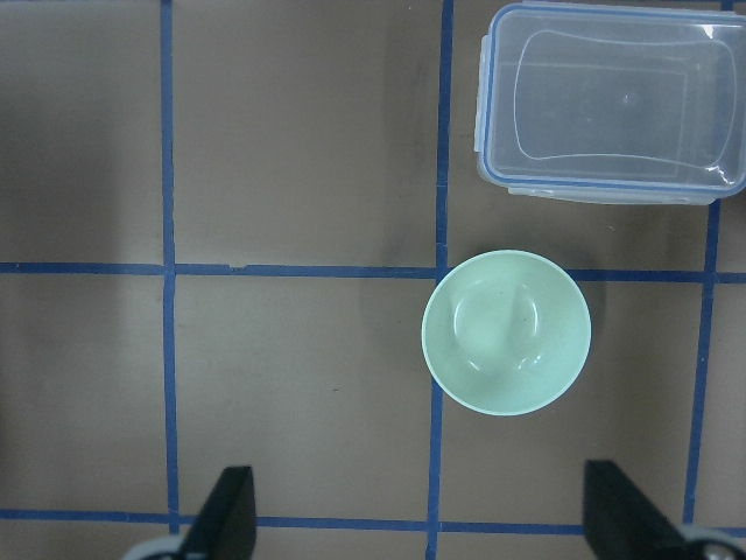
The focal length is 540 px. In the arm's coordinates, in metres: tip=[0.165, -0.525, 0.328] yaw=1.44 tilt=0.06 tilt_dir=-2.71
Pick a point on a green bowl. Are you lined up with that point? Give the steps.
Green bowl: at (506, 321)
Going straight down, the gripper lands at: (402, 329)
Error right in the image ≈ 0.092 m
Error up in the image ≈ 0.008 m
Image right, in the arm's axes = (cos(yaw), sin(yaw)) = (cos(1.44), sin(1.44)) = (0.130, 0.991)
Image up, in the arm's axes = (-sin(yaw), cos(yaw)) = (-0.991, 0.130)
Move = error right · image right + error up · image up = 0.092 · (0.130, 0.991) + 0.008 · (-0.991, 0.130) = (0.004, 0.092) m
Target = tip + move = (0.165, -0.525) + (0.004, 0.092) = (0.169, -0.433) m
Length of the move = √(0.004² + 0.092²) = 0.092 m
Lined up (within 0.02 m)? 0.092 ≥ 0.02, so no
